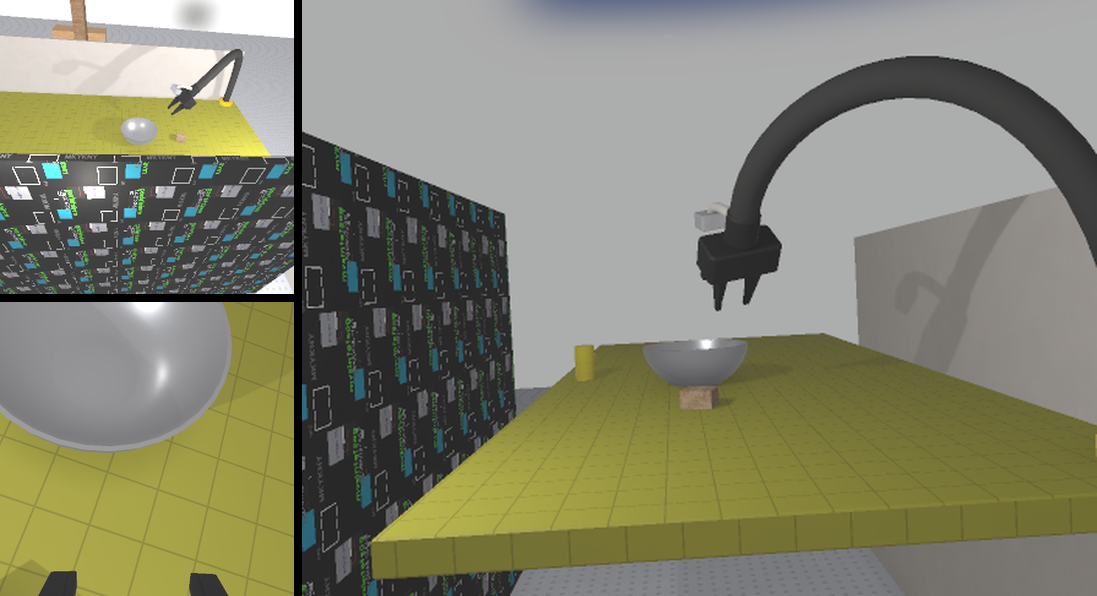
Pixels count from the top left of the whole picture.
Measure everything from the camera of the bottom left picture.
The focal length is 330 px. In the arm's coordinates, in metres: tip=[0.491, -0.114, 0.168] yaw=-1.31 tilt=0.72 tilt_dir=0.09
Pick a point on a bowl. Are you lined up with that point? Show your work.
Bowl: at (96, 361)
Spot straight below the gripper: (100, 565)
Error right in the picture ≈ -0.010 m
Error up in the picture ≈ 0.160 m
Picture right, in the arm's axes = (cos(yaw), sin(yaw)) = (cos(-1.31), sin(-1.31)) = (0.258, -0.966)
Picture up, in the arm's axes = (-sin(yaw), cos(yaw)) = (0.966, 0.258)
Move = error right × picture right + error up × picture up = -0.010 × (0.258, -0.966) + 0.160 × (0.966, 0.258) = (0.152, 0.051) m
Target = tip + move = (0.491, -0.114) + (0.152, 0.051) = (0.643, -0.063) m
Distance to move = √(0.152² + 0.051²) = 0.160 m
Lined up (within 0.02 m)? 0.160 ≥ 0.02, so no
